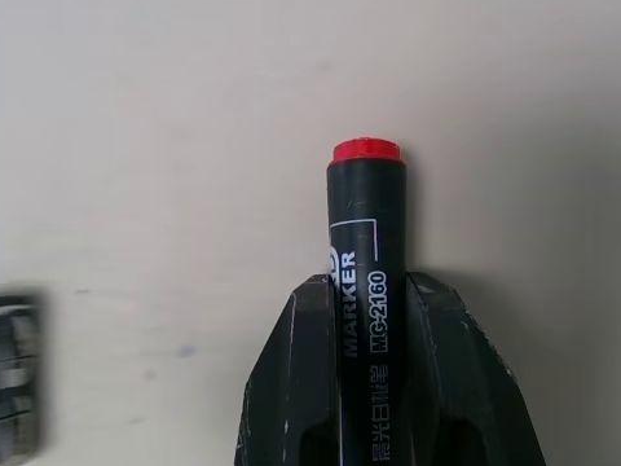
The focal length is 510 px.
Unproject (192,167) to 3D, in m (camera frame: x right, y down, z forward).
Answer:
(-0.029, -0.016, 0.129)

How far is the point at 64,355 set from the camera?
127mm

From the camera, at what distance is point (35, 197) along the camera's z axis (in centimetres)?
13.4

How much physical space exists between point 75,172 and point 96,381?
5.3 centimetres

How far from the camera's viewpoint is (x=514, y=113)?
0.12 metres

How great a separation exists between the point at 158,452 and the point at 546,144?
11.8cm

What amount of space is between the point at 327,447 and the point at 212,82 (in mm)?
93

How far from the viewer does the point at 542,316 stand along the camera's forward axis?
11.4cm

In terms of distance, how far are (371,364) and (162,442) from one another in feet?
0.18

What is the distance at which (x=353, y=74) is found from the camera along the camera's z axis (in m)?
0.13

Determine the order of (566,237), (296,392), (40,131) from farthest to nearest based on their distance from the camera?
(40,131) > (566,237) > (296,392)

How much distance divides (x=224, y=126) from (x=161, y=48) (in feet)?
0.09

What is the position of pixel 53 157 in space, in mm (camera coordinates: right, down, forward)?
(-66, -19, 134)

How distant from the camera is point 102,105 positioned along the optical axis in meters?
0.13

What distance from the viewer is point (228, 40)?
13.2 cm

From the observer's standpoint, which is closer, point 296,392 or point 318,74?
point 296,392

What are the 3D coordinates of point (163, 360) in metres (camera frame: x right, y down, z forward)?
(-0.036, 0.031, 0.123)

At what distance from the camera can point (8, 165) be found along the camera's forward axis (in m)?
0.14

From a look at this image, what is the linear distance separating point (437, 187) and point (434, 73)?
0.03 meters

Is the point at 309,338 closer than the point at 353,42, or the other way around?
the point at 309,338

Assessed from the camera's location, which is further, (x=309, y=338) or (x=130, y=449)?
(x=130, y=449)

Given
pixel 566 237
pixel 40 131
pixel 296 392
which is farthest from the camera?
pixel 40 131

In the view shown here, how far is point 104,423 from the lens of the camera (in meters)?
0.12
